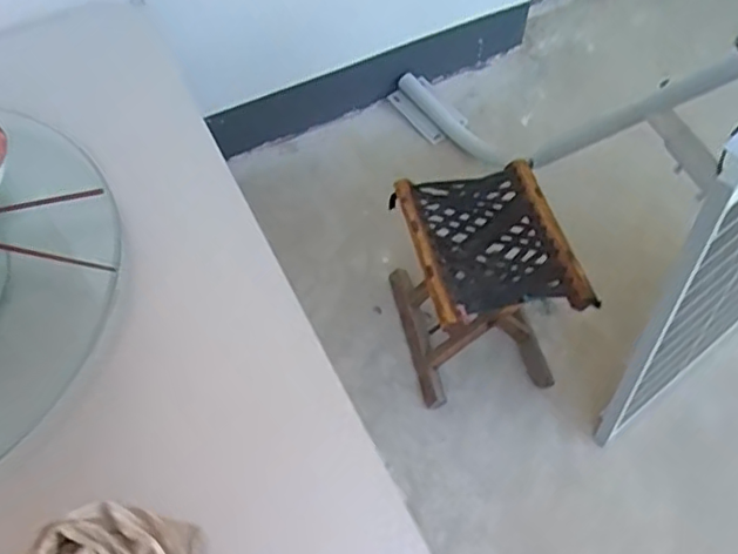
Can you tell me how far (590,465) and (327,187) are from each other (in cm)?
82.8

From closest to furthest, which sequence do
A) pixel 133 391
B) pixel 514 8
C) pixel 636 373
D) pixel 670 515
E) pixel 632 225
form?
pixel 133 391 → pixel 636 373 → pixel 670 515 → pixel 632 225 → pixel 514 8

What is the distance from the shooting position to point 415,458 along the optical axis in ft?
4.210

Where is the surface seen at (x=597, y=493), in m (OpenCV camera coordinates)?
(0.399, 0.378, 1.230)

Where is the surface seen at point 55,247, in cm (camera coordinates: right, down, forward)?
(-45.8, -4.4, 98.5)

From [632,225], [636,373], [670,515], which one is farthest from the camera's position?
[632,225]

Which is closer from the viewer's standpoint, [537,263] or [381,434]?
[537,263]

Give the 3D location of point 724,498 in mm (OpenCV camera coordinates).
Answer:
(603, 376, 1210)

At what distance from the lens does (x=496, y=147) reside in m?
1.712

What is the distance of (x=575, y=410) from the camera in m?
1.313

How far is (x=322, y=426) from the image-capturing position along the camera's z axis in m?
0.776

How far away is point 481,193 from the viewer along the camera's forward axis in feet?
4.051

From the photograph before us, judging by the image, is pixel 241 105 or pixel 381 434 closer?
pixel 381 434

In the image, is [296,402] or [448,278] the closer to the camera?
[296,402]

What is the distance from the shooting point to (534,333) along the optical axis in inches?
54.12

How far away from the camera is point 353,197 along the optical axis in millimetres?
1623

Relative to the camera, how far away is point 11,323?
32.70 inches

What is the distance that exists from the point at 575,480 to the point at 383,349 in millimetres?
427

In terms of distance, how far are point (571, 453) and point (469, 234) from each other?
0.443m

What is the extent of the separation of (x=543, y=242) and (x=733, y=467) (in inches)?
20.50

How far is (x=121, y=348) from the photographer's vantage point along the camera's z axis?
31.25 inches

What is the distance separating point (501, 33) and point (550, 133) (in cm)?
30.8

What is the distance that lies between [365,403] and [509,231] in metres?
0.428
